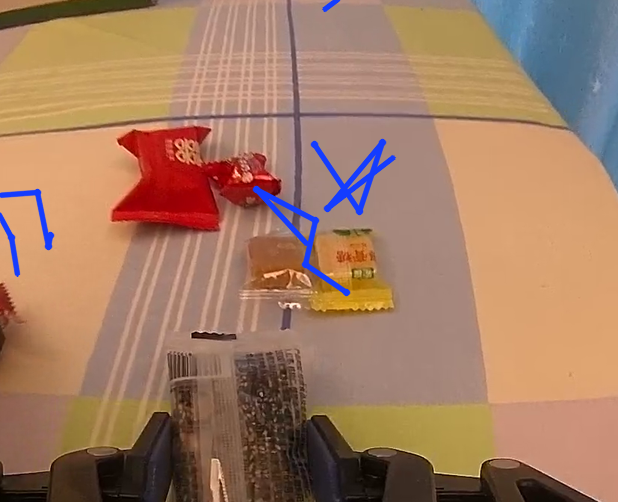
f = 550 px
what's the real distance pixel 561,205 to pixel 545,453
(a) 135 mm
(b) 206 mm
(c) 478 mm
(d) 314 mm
(a)
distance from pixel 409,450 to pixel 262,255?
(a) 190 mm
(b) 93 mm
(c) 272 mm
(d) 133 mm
(b)
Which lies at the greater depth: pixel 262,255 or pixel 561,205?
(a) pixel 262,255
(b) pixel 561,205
(b)
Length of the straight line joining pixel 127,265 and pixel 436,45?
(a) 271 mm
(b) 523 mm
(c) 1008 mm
(a)
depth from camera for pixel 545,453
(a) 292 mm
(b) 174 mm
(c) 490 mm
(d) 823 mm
(b)
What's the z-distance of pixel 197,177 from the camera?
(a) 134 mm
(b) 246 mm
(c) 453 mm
(b)
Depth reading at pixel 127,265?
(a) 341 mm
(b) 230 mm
(b)
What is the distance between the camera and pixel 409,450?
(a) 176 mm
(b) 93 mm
(a)
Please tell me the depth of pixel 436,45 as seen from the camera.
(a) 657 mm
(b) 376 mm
(b)
